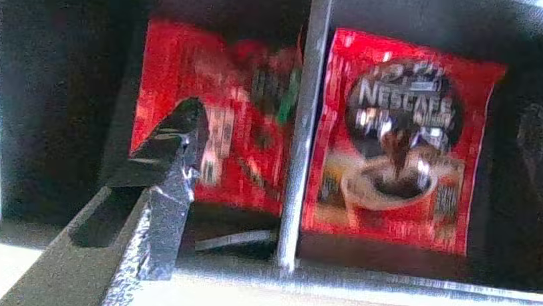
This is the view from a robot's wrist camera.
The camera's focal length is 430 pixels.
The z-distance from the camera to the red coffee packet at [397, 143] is 15.1 centimeters.
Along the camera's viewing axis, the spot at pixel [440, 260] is 13.9 centimeters out.
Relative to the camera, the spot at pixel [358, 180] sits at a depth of 15.5 centimeters.
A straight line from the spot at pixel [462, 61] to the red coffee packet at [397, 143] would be 3.7 centimeters long.
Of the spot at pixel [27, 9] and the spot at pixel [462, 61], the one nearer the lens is the spot at pixel [27, 9].
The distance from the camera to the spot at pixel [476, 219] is 15.3 centimeters.
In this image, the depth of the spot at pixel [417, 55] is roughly 14.4 centimeters.
